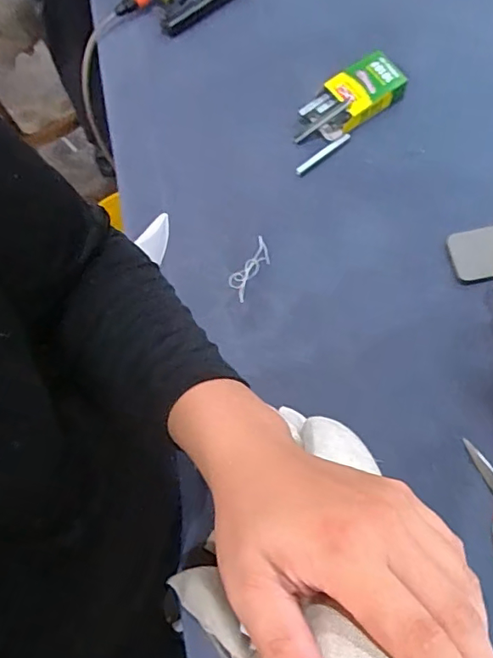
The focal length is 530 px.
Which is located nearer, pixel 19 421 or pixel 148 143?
pixel 19 421

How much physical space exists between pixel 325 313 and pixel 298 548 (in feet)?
1.925

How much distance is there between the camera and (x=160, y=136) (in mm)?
922

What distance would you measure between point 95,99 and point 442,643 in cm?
98.9

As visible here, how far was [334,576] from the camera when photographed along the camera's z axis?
21.4 cm

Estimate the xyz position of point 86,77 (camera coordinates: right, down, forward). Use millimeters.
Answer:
(-278, -442, 1000)

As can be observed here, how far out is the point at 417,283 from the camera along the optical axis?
781 millimetres

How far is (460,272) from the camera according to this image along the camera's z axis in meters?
0.753

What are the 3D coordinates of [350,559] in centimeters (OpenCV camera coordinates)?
(4.3, 9.6, 21.4)

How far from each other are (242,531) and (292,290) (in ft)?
1.911

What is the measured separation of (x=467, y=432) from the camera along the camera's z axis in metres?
0.698

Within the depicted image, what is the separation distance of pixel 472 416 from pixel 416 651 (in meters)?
0.576

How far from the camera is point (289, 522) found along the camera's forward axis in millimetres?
238

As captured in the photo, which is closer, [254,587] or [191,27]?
[254,587]

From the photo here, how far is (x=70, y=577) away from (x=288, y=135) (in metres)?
0.716

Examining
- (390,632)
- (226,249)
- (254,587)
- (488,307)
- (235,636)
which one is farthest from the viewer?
(226,249)

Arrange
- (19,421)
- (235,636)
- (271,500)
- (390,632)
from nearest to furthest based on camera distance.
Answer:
1. (390,632)
2. (271,500)
3. (19,421)
4. (235,636)

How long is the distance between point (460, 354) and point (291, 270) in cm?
27.8

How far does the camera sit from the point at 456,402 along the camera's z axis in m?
0.713

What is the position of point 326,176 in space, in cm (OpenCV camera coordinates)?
(13.0, -24.2, 85.3)

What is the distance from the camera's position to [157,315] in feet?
1.291

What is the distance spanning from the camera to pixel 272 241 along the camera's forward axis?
2.692 ft

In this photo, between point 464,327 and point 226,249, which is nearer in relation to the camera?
point 464,327
